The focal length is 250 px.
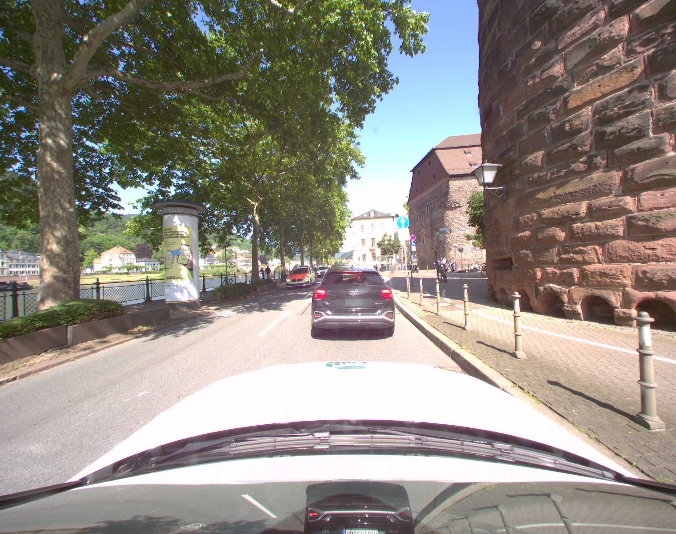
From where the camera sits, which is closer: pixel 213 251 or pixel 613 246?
pixel 613 246

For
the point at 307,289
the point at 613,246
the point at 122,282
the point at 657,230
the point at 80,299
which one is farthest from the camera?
the point at 307,289

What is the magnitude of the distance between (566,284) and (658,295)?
1221 millimetres

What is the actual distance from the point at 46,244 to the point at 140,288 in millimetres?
7200

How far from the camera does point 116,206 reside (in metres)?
12.2

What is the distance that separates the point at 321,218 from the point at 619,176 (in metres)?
28.5

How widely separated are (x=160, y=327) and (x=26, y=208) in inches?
377

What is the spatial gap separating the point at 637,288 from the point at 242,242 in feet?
102

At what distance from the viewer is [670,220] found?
404 centimetres

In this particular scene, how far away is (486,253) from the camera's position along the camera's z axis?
26.0 feet

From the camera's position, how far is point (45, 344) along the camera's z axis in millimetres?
4891

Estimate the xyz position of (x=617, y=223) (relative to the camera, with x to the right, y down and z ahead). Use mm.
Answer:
(4926, -754, 4542)

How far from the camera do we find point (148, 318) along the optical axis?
24.5 feet

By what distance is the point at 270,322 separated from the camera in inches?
278

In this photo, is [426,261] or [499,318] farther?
[426,261]

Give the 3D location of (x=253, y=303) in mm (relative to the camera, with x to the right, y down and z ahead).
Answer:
(-4115, 1734, 11642)

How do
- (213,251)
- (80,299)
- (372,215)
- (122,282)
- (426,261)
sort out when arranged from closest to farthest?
(80,299) → (122,282) → (213,251) → (426,261) → (372,215)

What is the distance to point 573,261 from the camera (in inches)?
200

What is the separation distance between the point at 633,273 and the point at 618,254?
365mm

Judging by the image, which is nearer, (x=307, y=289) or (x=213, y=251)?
(x=307, y=289)

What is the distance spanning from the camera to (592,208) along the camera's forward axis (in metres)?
4.76

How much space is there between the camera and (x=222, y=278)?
2037 centimetres

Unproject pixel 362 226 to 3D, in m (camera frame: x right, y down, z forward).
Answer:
(5.29, -10.42, 69.27)
